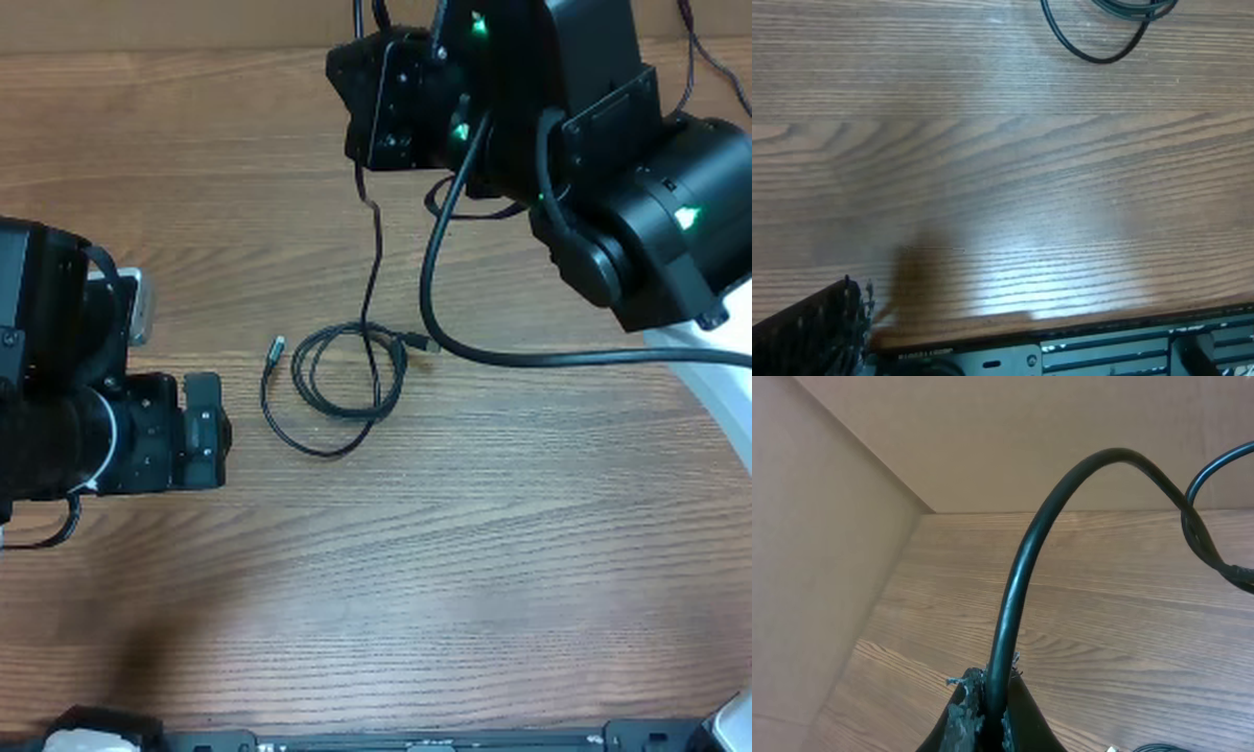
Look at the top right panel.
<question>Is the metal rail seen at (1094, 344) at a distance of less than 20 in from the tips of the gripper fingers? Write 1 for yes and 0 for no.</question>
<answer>1</answer>
